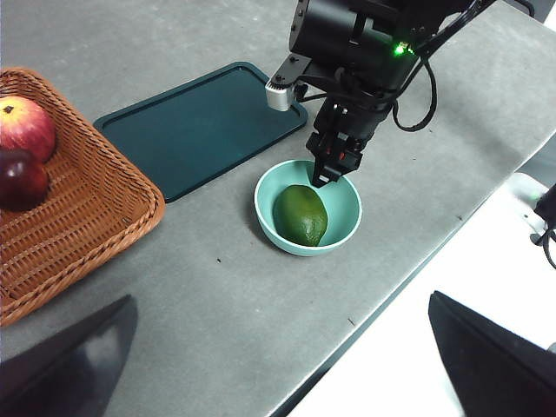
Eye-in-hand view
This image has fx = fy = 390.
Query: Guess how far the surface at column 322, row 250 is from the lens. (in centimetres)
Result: 42.1 centimetres
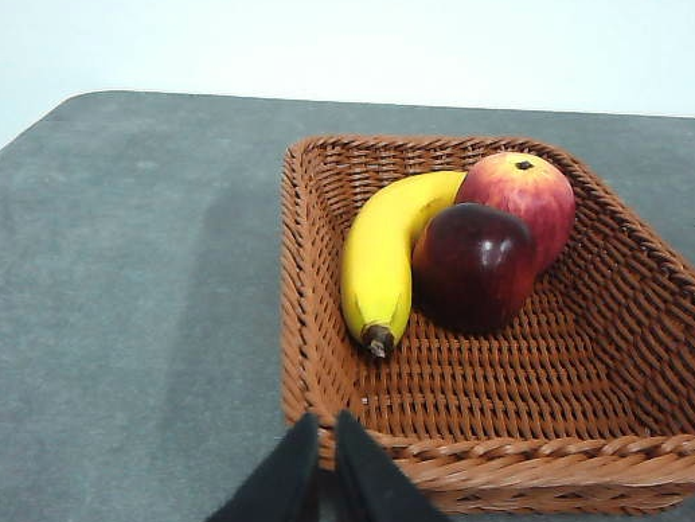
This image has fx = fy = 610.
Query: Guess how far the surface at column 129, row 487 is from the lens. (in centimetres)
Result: 24.2 centimetres
